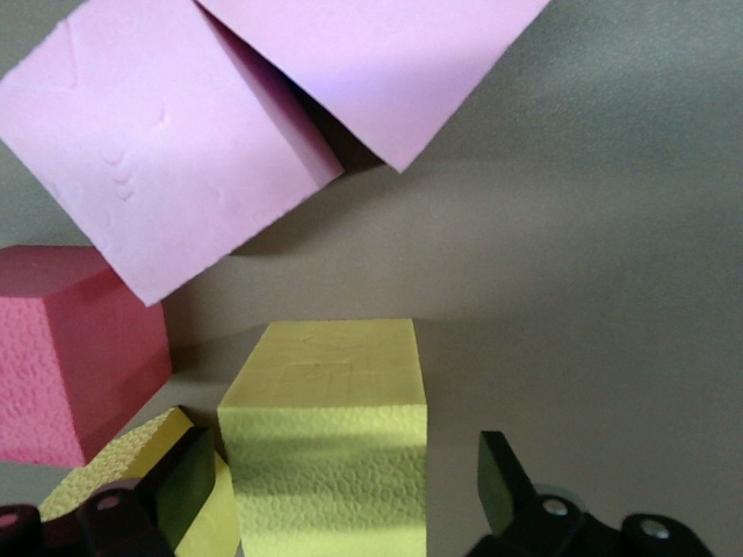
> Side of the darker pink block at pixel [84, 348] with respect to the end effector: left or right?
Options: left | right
left
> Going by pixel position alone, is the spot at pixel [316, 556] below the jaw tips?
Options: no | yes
yes
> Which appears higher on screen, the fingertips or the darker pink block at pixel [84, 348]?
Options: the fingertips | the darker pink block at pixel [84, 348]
the darker pink block at pixel [84, 348]
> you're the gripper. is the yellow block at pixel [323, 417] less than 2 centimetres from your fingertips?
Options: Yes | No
No
